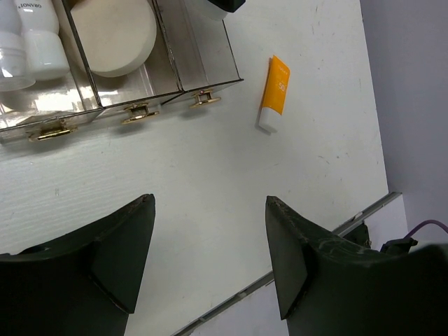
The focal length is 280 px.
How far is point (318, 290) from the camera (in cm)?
6.9
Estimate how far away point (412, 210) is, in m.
0.671
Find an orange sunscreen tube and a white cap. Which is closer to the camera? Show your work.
Orange sunscreen tube: at (276, 89), depth ≈ 41.1 cm
White cap: at (47, 59), depth ≈ 22.4 cm
Comparison: 22.4 < 41.1
Closer: white cap
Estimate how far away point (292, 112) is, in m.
0.457
